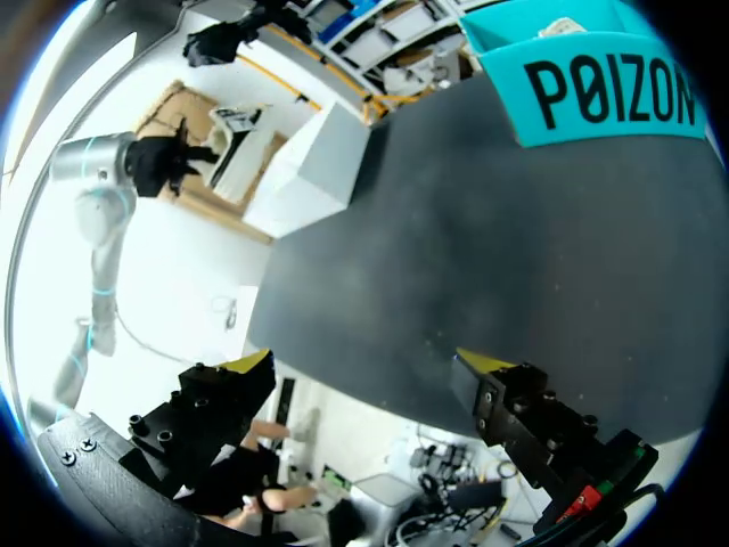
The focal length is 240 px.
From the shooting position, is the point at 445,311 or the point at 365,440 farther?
the point at 365,440

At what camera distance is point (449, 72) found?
118.3cm

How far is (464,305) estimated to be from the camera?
260 millimetres

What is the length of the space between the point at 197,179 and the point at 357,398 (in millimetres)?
1514

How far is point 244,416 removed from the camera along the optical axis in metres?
0.073

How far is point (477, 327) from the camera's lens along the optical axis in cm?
23.8

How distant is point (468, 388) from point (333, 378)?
12.65 inches

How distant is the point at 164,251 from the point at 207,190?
1.517ft

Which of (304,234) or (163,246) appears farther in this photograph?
(163,246)

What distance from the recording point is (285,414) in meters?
1.541

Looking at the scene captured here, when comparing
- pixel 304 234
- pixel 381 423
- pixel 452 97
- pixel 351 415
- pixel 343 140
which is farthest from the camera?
pixel 351 415

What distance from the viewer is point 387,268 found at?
0.372m

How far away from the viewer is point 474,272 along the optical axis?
26.5 cm

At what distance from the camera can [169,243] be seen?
111.8 centimetres

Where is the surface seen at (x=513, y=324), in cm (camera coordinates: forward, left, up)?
(21.0, -15.3, -5.5)

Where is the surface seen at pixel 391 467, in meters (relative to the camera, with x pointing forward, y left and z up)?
(0.807, -0.120, -0.881)

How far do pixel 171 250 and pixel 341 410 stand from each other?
1.412 metres

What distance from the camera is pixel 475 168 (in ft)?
1.034

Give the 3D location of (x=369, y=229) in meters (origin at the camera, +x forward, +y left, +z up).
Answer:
(0.441, -0.009, 0.075)

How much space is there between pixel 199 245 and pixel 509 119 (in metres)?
1.607

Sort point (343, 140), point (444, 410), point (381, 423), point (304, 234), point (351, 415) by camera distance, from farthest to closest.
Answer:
point (351, 415)
point (381, 423)
point (304, 234)
point (343, 140)
point (444, 410)

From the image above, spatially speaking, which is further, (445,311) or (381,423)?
(381,423)

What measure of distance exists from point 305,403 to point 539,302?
5.448 feet
